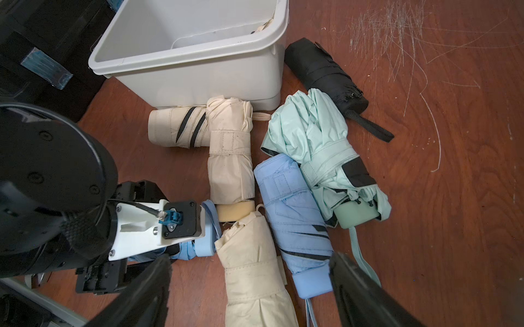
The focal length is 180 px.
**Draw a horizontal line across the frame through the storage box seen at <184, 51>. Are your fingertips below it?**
yes

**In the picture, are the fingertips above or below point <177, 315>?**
above

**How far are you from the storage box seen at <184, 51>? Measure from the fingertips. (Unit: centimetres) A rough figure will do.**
~22 centimetres

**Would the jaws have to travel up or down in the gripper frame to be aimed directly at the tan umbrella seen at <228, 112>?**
up

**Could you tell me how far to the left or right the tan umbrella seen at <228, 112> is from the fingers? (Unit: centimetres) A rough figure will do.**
4 centimetres left

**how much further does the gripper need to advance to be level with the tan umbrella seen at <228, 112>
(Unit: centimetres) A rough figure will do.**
~19 centimetres

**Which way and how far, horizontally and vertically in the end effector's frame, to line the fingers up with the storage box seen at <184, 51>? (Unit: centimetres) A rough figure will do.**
8 centimetres left / 10 centimetres up

